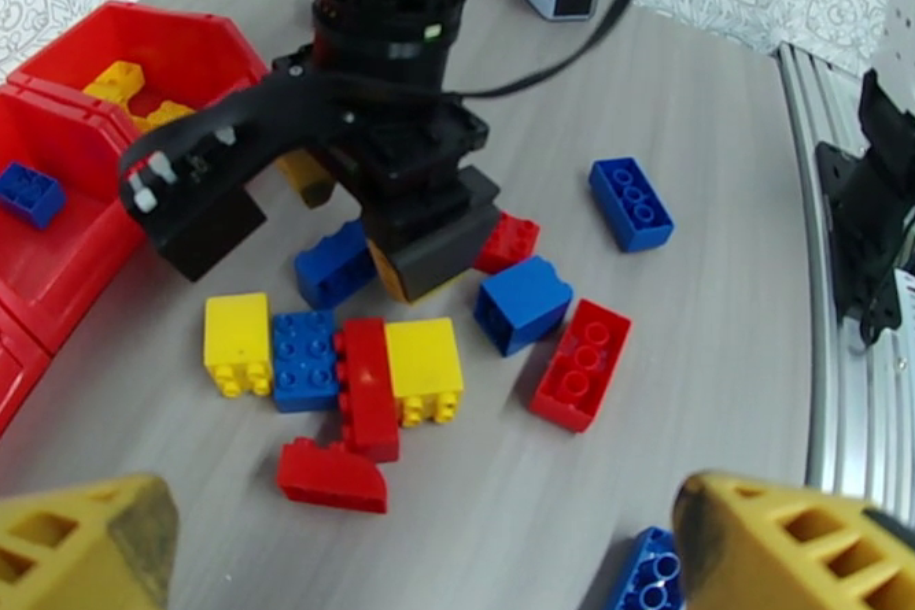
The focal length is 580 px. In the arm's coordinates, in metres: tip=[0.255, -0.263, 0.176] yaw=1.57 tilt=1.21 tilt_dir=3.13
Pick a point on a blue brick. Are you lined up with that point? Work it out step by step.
Blue brick: at (639, 224)
Going straight down, the gripper lands at: (408, 601)
Gap right in the image ≈ 0.143 m
Gap up in the image ≈ 0.208 m
Image right, in the arm's axes = (cos(yaw), sin(yaw)) = (cos(1.57), sin(1.57)) = (0.001, 1.000)
Image up, in the arm's axes = (-sin(yaw), cos(yaw)) = (-1.000, 0.001)
Move = gap right × image right + gap up × image up = 0.143 × (0.001, 1.000) + 0.208 × (-1.000, 0.001) = (-0.208, 0.143) m
Goal = tip + move = (0.255, -0.263) + (-0.208, 0.143) = (0.047, -0.120) m
Length of the move = √((-0.208)² + 0.143²) = 0.252 m
Lined up (within 0.02 m)? 0.252 ≥ 0.02, so no
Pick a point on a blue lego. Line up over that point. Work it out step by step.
Blue lego: at (26, 192)
Going straight down, the gripper lands at: (408, 601)
Gap right in the image ≈ -0.271 m
Gap up in the image ≈ 0.222 m
Image right, in the arm's axes = (cos(yaw), sin(yaw)) = (cos(1.57), sin(1.57)) = (0.001, 1.000)
Image up, in the arm's axes = (-sin(yaw), cos(yaw)) = (-1.000, 0.001)
Move = gap right × image right + gap up × image up = -0.271 × (0.001, 1.000) + 0.222 × (-1.000, 0.001) = (-0.222, -0.271) m
Goal = tip + move = (0.255, -0.263) + (-0.222, -0.271) = (0.033, -0.534) m
Length of the move = √((-0.222)² + (-0.271)²) = 0.350 m
Lined up to begin with (within 0.02 m)? 0.350 ≥ 0.02, so no
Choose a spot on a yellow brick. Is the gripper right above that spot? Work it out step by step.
Yellow brick: at (236, 320)
Going straight down, the gripper lands at: (408, 601)
Gap right in the image ≈ -0.085 m
Gap up in the image ≈ 0.127 m
Image right, in the arm's axes = (cos(yaw), sin(yaw)) = (cos(1.57), sin(1.57)) = (0.001, 1.000)
Image up, in the arm's axes = (-sin(yaw), cos(yaw)) = (-1.000, 0.001)
Move = gap right × image right + gap up × image up = -0.085 × (0.001, 1.000) + 0.127 × (-1.000, 0.001) = (-0.127, -0.085) m
Goal = tip + move = (0.255, -0.263) + (-0.127, -0.085) = (0.128, -0.348) m
Length of the move = √((-0.127)² + (-0.085)²) = 0.153 m
Lined up (within 0.02 m)? 0.153 ≥ 0.02, so no
